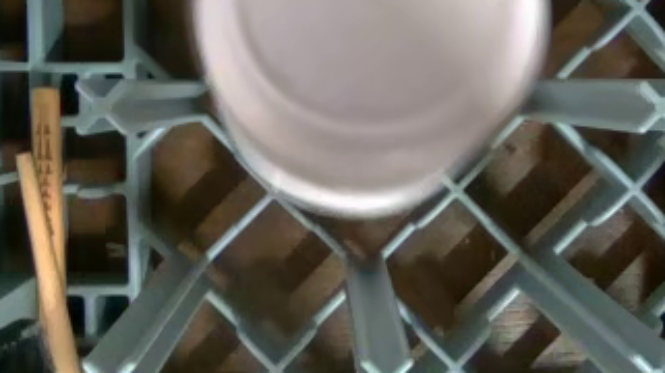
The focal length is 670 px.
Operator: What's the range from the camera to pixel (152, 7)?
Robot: About 20.7 centimeters from the camera.
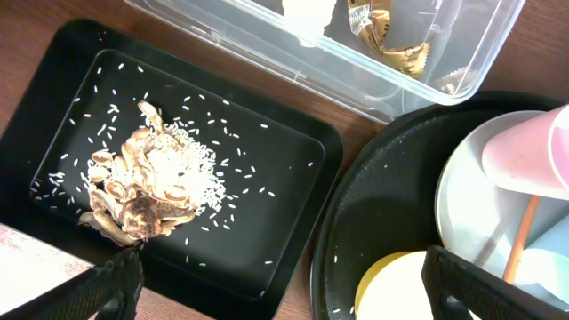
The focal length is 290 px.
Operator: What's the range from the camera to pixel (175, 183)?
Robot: About 27.2 centimeters from the camera.
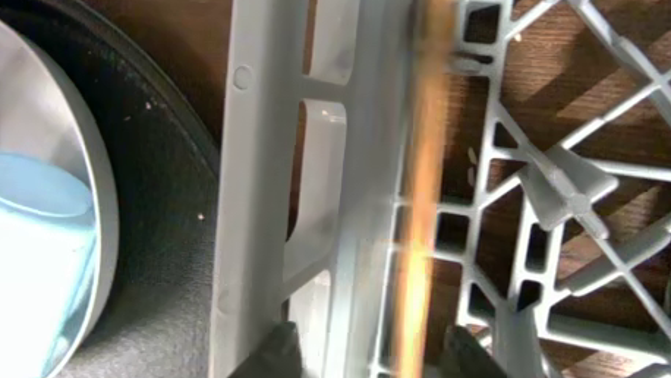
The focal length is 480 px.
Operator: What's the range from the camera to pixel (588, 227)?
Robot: About 13.9 centimeters from the camera.
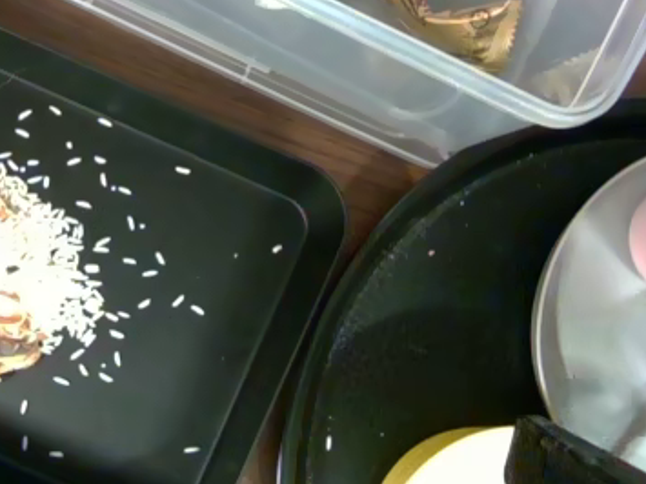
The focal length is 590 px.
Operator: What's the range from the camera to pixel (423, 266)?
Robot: About 30.0 centimeters from the camera.
